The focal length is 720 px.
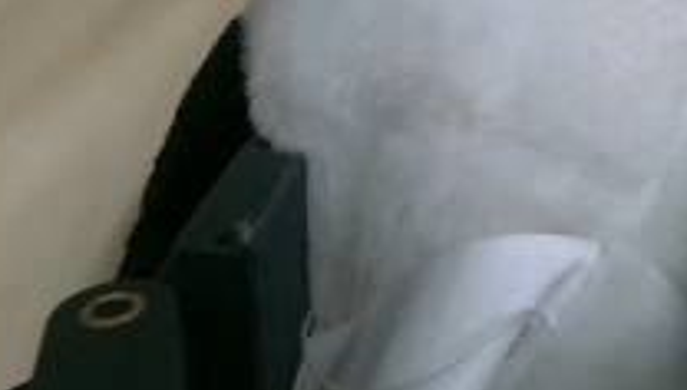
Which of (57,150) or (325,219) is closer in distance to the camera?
(325,219)

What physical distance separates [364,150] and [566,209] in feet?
0.09

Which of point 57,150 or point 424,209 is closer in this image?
point 424,209

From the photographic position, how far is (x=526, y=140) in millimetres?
89

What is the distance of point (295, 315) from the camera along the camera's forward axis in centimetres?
9.2

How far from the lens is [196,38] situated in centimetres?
23.7

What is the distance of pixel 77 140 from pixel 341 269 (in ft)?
0.48

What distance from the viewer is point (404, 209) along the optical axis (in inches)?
3.61

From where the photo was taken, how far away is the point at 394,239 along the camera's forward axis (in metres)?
0.09

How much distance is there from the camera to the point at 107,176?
21.4 centimetres

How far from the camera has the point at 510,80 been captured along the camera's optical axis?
0.09 m

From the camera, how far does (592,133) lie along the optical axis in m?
0.09

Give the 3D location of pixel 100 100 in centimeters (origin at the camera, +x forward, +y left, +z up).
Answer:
(22.4, 7.1, 2.9)

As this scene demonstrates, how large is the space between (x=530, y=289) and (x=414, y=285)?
0.01m

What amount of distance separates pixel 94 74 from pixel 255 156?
149 millimetres

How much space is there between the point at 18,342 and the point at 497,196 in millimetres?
148

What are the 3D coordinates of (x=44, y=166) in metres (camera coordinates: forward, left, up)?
(0.213, 0.082, 0.009)

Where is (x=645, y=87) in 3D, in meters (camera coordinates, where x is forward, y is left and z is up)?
(0.089, -0.040, 0.014)

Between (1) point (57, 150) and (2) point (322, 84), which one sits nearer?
(2) point (322, 84)

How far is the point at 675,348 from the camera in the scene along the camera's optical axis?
8.6 centimetres

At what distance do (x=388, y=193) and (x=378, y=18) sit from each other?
1.07 inches

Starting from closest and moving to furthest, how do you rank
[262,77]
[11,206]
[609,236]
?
[609,236] → [262,77] → [11,206]

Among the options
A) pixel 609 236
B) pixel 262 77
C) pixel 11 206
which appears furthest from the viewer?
pixel 11 206
